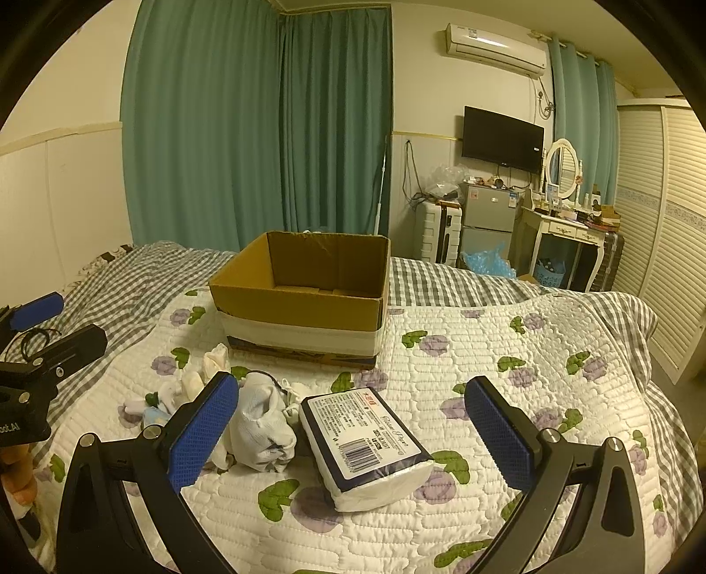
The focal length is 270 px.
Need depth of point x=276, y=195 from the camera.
~2038 mm
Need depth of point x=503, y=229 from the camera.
~1661 mm
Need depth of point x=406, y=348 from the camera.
~378 mm
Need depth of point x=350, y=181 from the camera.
~2077 mm
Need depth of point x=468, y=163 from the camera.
~1800 mm
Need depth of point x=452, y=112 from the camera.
~1649 mm
